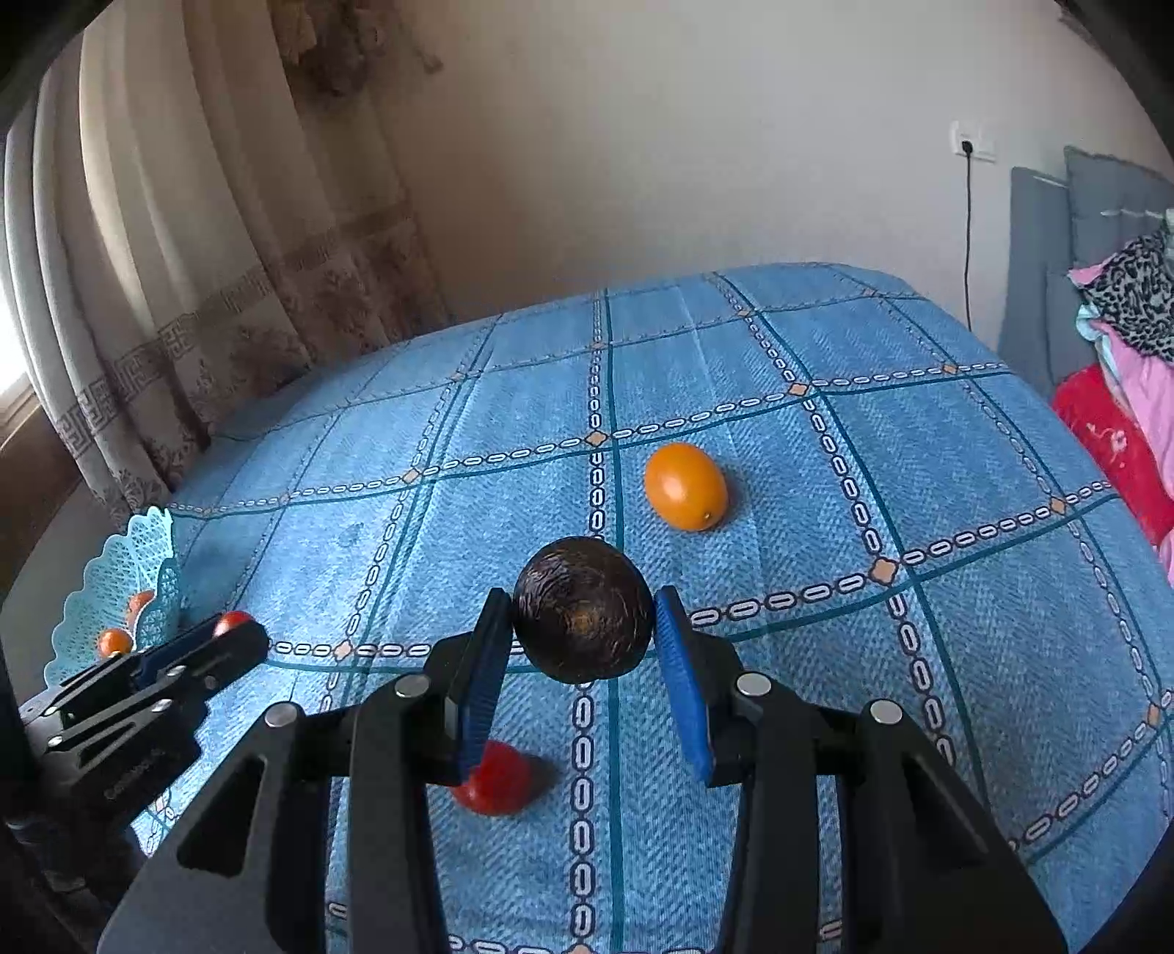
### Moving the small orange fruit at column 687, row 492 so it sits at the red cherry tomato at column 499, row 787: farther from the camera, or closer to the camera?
Closer.

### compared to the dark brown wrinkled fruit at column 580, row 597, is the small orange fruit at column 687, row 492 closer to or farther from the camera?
Farther.

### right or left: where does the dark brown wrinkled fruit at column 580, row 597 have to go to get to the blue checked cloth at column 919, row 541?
Right.

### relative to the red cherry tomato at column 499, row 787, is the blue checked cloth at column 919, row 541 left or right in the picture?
Right.

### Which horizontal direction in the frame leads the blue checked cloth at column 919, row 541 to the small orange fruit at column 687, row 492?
Left.

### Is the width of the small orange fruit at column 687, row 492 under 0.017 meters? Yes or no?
No.

